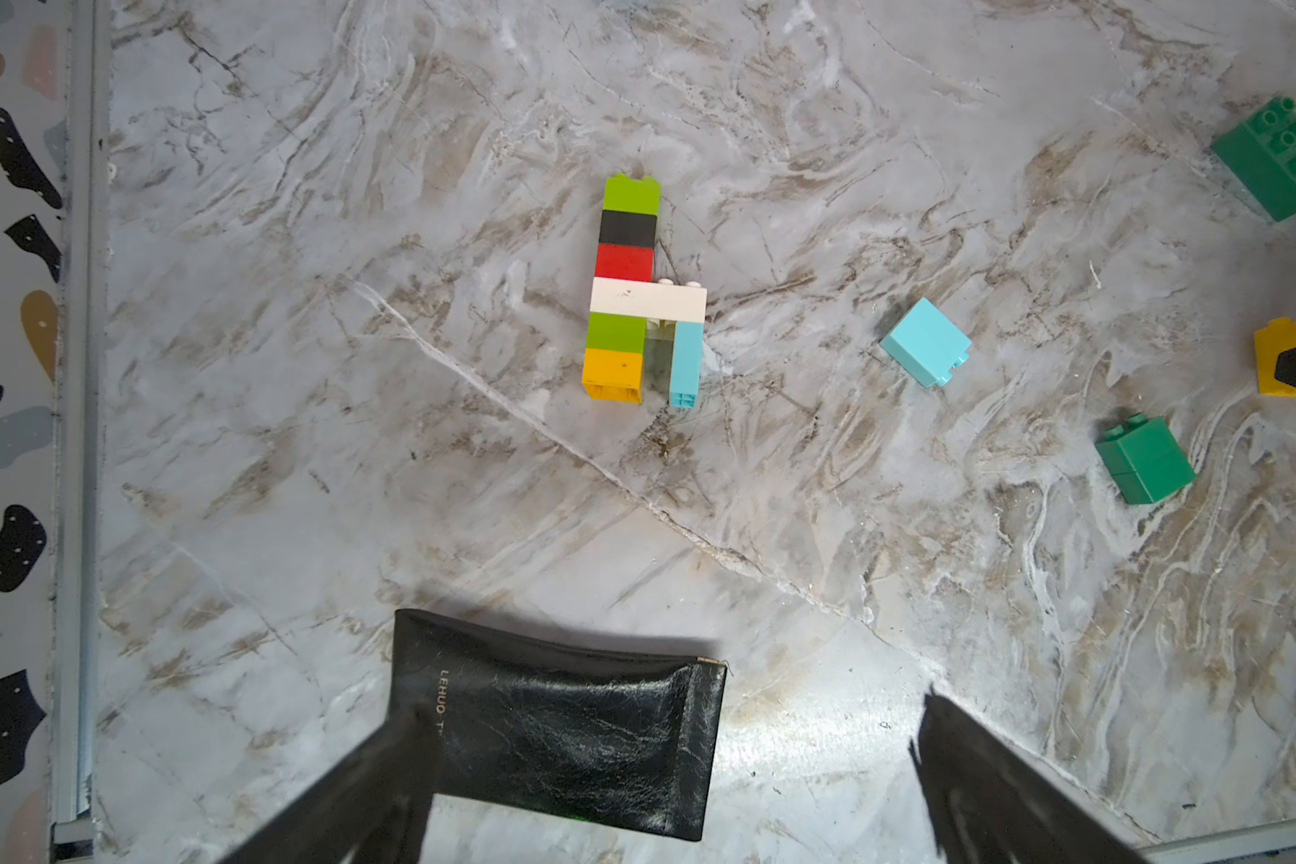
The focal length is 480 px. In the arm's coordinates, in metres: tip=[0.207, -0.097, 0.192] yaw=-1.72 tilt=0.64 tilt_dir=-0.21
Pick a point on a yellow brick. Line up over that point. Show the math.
Yellow brick: pixel (610, 367)
Spot straight below the gripper: (663, 602)
Error right in the picture ≈ -0.029 m
Error up in the picture ≈ 0.121 m
Picture right, in the arm's axes = (cos(yaw), sin(yaw)) = (cos(-1.72), sin(-1.72)) = (-0.149, -0.989)
Picture up, in the arm's axes = (-sin(yaw), cos(yaw)) = (0.989, -0.149)
Move = error right · picture right + error up · picture up = -0.029 · (-0.149, -0.989) + 0.121 · (0.989, -0.149) = (0.124, 0.011) m
Goal = tip + move = (0.207, -0.097) + (0.124, 0.011) = (0.331, -0.086) m
Distance to move = √(0.124² + 0.011²) = 0.124 m
Lined up to begin with (within 0.02 m)? 0.124 ≥ 0.02, so no
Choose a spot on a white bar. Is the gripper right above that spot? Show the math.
White bar: pixel (659, 301)
Spot straight below the gripper: (663, 602)
Error right in the picture ≈ -0.002 m
Error up in the picture ≈ 0.157 m
Picture right, in the arm's axes = (cos(yaw), sin(yaw)) = (cos(-1.72), sin(-1.72)) = (-0.149, -0.989)
Picture up, in the arm's axes = (-sin(yaw), cos(yaw)) = (0.989, -0.149)
Move = error right · picture right + error up · picture up = -0.002 · (-0.149, -0.989) + 0.157 · (0.989, -0.149) = (0.156, -0.021) m
Goal = tip + move = (0.207, -0.097) + (0.156, -0.021) = (0.363, -0.118) m
Distance to move = √(0.156² + (-0.021)²) = 0.157 m
Lined up (within 0.02 m)? 0.157 ≥ 0.02, so no
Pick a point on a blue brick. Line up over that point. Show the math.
Blue brick: pixel (923, 343)
Spot straight below the gripper: (663, 602)
Error right in the picture ≈ 0.156 m
Error up in the picture ≈ 0.142 m
Picture right, in the arm's axes = (cos(yaw), sin(yaw)) = (cos(-1.72), sin(-1.72)) = (-0.149, -0.989)
Picture up, in the arm's axes = (-sin(yaw), cos(yaw)) = (0.989, -0.149)
Move = error right · picture right + error up · picture up = 0.156 · (-0.149, -0.989) + 0.142 · (0.989, -0.149) = (0.117, -0.175) m
Goal = tip + move = (0.207, -0.097) + (0.117, -0.175) = (0.324, -0.272) m
Distance to move = √(0.117² + (-0.175)²) = 0.211 m
Lined up to begin with (within 0.02 m)? 0.211 ≥ 0.02, so no
